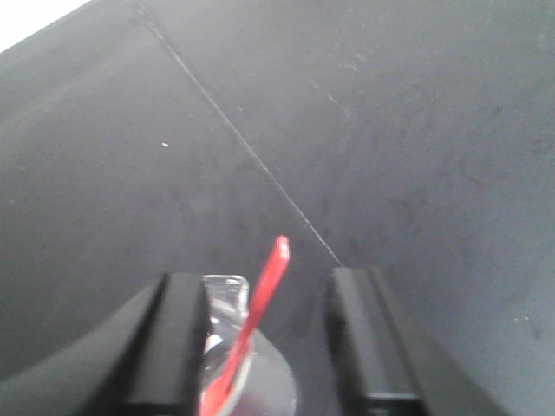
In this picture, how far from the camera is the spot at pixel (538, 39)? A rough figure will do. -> 11 inches.
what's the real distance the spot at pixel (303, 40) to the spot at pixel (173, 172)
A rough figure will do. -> 6 inches.
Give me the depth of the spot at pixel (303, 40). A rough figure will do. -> 14 inches.
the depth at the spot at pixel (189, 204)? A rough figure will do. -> 11 inches.
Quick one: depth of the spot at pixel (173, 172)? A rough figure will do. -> 12 inches.
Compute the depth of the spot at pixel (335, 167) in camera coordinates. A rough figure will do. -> 10 inches.
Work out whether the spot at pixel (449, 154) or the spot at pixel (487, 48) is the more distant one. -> The spot at pixel (487, 48).
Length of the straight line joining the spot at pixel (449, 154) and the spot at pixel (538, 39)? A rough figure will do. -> 4 inches.
